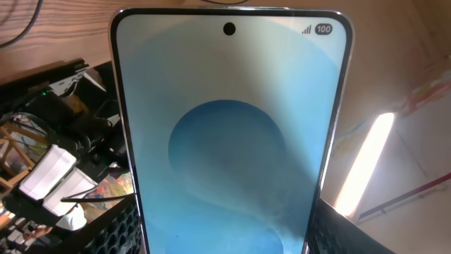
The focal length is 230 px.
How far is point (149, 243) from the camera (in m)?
0.094
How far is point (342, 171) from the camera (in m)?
2.221
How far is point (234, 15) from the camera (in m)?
0.063
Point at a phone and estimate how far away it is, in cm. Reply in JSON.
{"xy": [230, 71], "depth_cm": 6.8}
